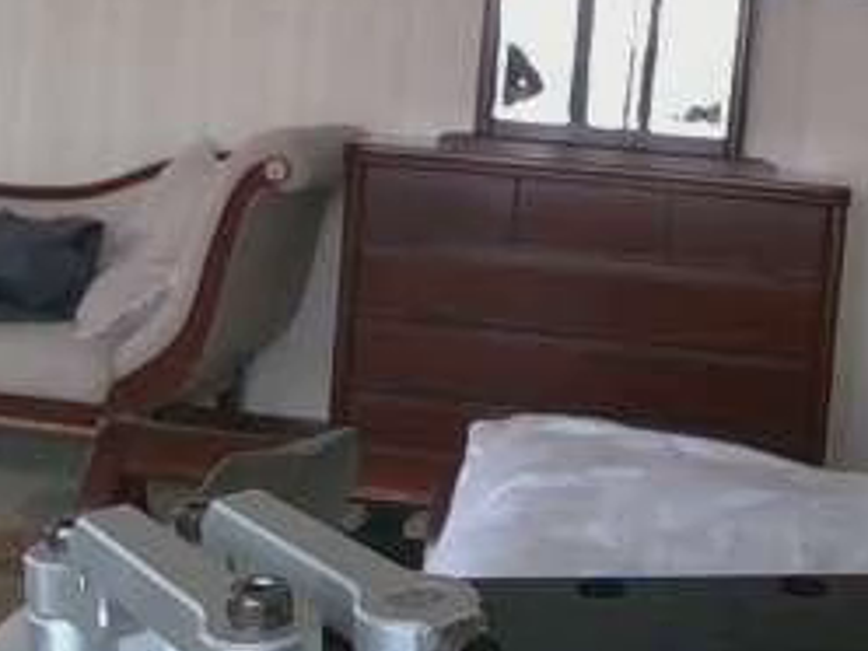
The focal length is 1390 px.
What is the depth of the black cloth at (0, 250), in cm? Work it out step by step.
Physical span ≈ 25.6 cm
Opposite edges: (0, 211), (0, 320)
Span in the image = 320 − 211 = 109 px
Distance = focal length × physical span / span in the image = 1390 × 25.6 / 109 = 326.5 cm
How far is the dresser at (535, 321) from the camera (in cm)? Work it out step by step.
Physical span ≈ 112.2 cm
Opposite edges: (341, 308), (830, 342)
Span in the image = √((830 − 341)² + (342 − 308)²) = 490 px
Distance = focal length × physical span / span in the image = 1390 × 112.2 / 490 = 318.3 cm
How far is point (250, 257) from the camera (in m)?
3.04
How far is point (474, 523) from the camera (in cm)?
141.4
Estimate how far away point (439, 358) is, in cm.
318.5
